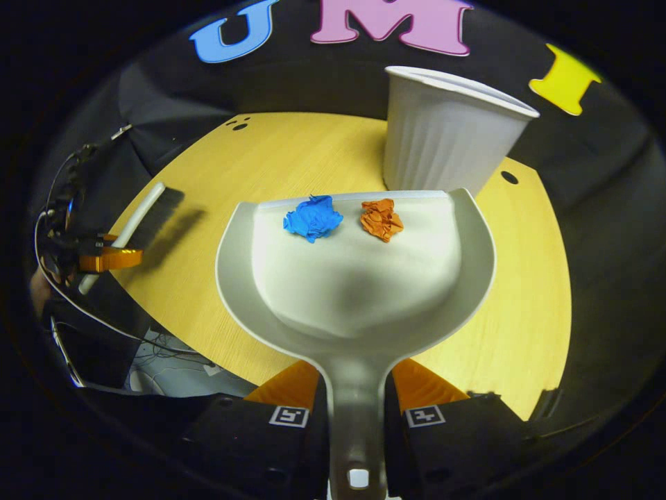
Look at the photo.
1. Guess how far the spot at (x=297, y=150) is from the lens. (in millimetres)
437
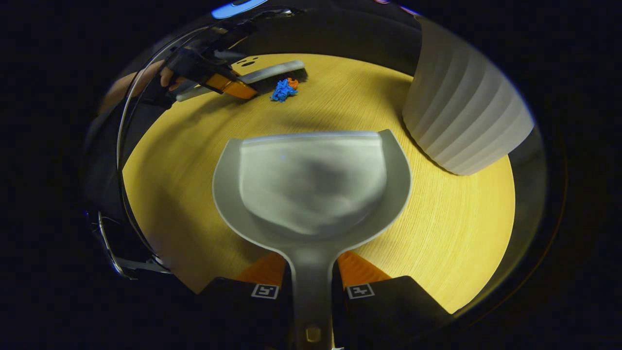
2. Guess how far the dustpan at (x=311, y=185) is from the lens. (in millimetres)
163
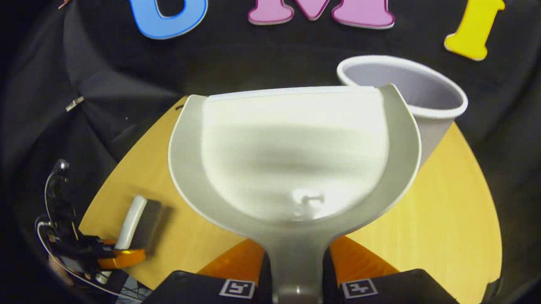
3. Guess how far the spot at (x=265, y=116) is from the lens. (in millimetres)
181
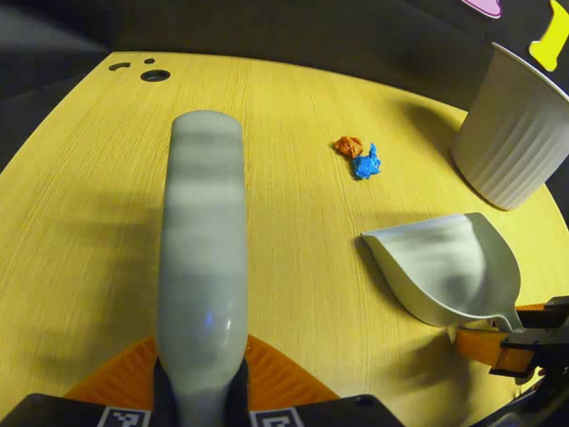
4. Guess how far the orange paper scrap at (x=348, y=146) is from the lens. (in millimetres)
394
